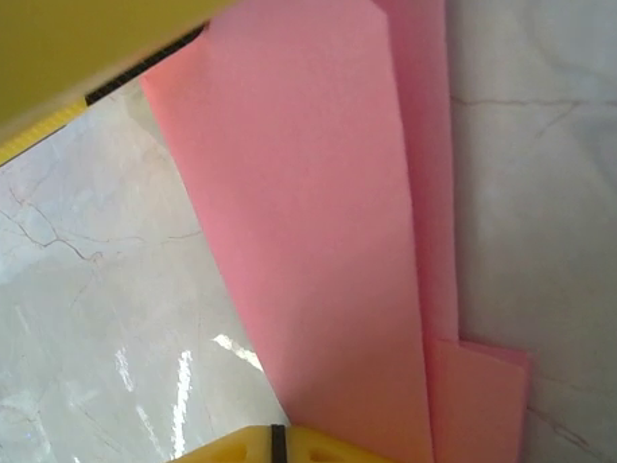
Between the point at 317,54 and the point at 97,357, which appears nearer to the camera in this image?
the point at 317,54

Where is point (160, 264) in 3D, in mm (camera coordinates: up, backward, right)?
(-7, -104, -29)

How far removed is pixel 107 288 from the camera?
120mm

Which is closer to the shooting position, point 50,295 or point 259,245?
point 259,245

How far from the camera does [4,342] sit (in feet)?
0.578

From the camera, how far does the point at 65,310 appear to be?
0.452 feet

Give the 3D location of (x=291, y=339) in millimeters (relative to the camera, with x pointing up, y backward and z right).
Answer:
(-17, -84, -3)

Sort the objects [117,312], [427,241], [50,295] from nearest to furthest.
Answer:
1. [427,241]
2. [117,312]
3. [50,295]

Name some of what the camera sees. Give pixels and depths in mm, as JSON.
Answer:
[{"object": "paper", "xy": [321, 198], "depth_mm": 73}]

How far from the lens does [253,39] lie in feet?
0.237

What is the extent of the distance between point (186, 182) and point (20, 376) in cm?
13.1

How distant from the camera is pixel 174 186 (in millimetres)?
94

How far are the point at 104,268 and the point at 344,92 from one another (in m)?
0.077

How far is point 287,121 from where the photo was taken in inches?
2.87

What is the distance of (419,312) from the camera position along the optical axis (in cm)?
6.8

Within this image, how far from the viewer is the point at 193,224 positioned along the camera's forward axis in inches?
3.70
